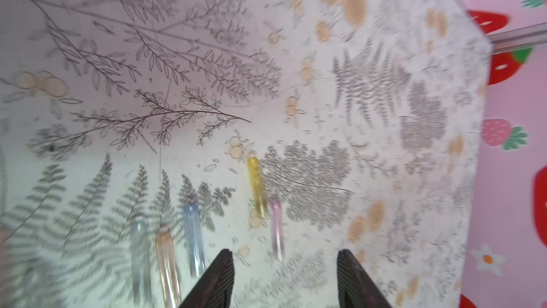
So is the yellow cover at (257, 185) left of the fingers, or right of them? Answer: Left
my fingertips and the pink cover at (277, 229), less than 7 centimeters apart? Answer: No
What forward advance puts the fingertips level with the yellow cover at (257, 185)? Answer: 7.8 centimeters
